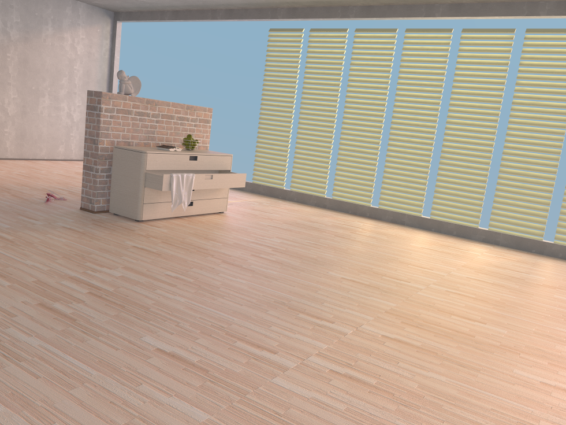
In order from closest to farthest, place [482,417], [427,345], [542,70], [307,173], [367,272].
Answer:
1. [482,417]
2. [427,345]
3. [367,272]
4. [542,70]
5. [307,173]

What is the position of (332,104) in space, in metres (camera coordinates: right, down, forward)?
(0.63, -1.35, 6.41)

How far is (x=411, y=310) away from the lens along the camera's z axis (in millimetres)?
2950

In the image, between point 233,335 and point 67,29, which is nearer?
point 233,335

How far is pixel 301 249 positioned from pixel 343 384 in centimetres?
218

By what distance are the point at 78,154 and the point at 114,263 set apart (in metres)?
5.89

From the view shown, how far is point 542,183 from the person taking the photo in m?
5.17

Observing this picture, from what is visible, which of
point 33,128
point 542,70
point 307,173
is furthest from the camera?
point 33,128

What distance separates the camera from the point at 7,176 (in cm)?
596

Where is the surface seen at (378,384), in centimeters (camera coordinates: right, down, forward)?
(37, 68, 201)

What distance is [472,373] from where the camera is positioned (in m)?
2.22

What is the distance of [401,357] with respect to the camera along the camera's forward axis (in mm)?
2290

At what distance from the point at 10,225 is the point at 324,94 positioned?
4014 millimetres

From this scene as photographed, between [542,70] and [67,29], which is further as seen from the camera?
[67,29]

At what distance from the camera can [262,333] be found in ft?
7.78

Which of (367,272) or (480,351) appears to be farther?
(367,272)

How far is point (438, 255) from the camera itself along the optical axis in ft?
14.9

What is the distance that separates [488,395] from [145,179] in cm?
321

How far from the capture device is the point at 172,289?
2.81 meters

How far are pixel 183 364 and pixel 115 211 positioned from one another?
9.32 feet

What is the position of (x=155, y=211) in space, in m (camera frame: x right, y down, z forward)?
(-1.12, -0.01, 4.51)

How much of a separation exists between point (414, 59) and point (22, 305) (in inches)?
192

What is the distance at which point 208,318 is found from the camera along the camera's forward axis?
2.47 meters
